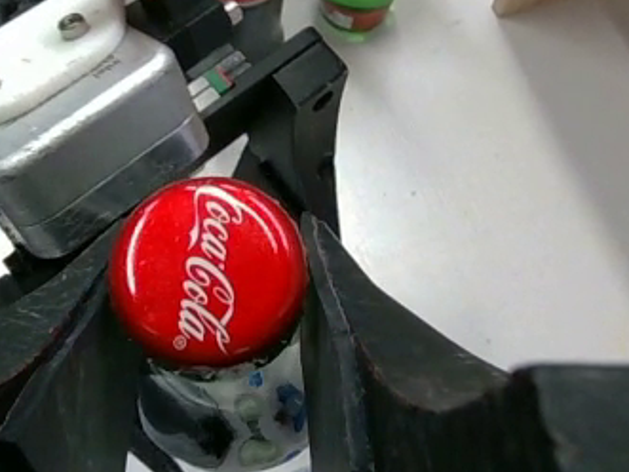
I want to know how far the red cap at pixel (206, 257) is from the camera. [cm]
The red cap at pixel (206, 257) sits about 10.4 cm away.
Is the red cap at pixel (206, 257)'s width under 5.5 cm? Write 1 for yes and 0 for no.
1
